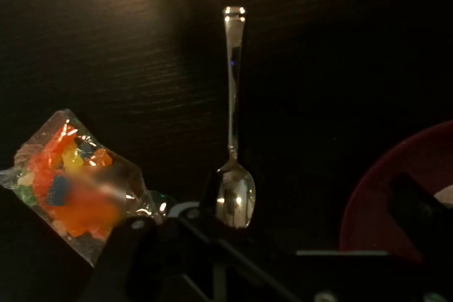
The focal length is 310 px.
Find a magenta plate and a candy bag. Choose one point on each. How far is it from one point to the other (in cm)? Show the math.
Magenta plate: pixel (366, 201), depth ~ 23.0 cm
Candy bag: pixel (73, 189), depth ~ 22.5 cm
Gap in the image plane ~ 21.6 cm
Depth gap = 23.0 - 22.5 = 0.5 cm
Distance = sqrt(gap in the image plane**2 + depth gap**2) = sqrt(21.6**2 + 0.5**2) = 21.6 cm
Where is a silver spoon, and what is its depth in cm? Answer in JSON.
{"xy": [233, 97], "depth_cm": 21.5}
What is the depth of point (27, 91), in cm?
21.7
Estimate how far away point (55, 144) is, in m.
0.21
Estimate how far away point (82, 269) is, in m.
0.27
